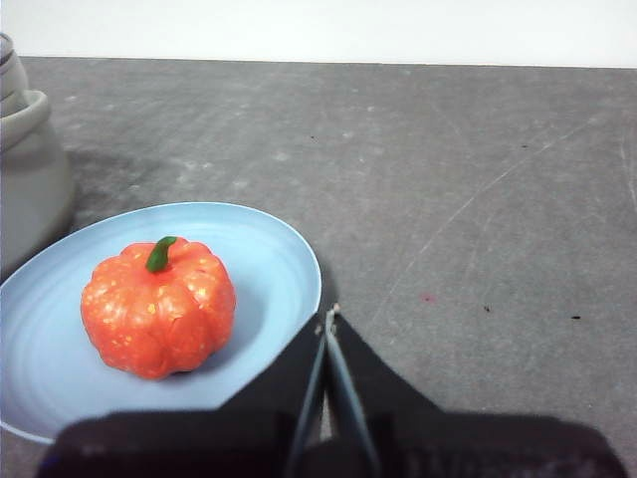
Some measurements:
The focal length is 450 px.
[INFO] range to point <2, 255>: 287 mm
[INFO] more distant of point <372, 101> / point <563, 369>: point <372, 101>
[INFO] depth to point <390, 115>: 550 mm
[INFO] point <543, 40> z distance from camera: 662 mm
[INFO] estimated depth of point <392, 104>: 581 mm
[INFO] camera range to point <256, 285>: 310 mm
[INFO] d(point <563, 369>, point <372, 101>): 430 mm
